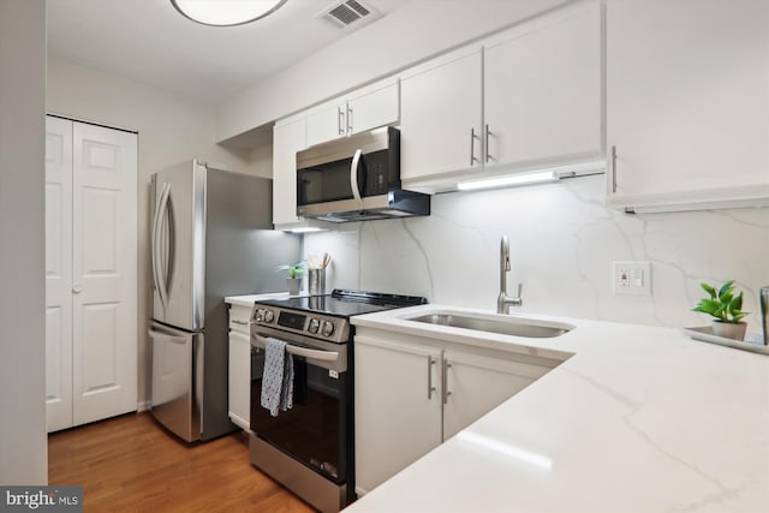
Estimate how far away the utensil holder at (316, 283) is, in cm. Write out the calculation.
Edge pixels: (317, 268), (317, 295)
Actual size ≈ 19.1 cm
Size in the image = 295 − 268 = 27 px
Focal length ≈ 390 px
Distance from the camera = focal length × actual size / size in the image = 390 × 19.1 / 27 = 275.9 cm
